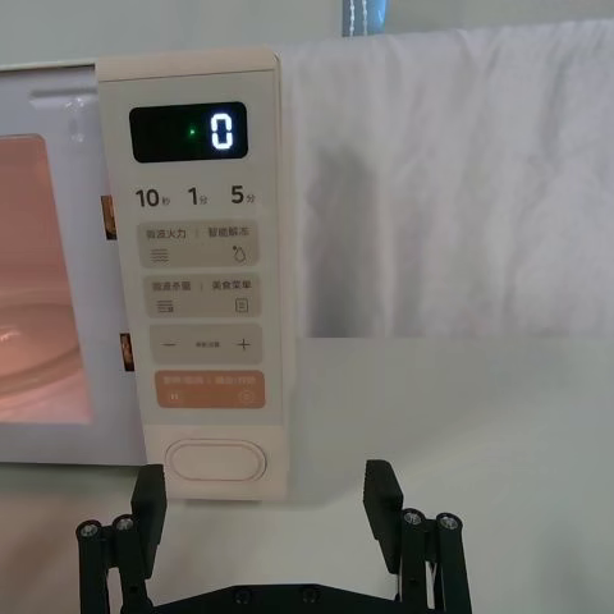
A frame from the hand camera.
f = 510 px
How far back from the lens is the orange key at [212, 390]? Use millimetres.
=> 270mm.
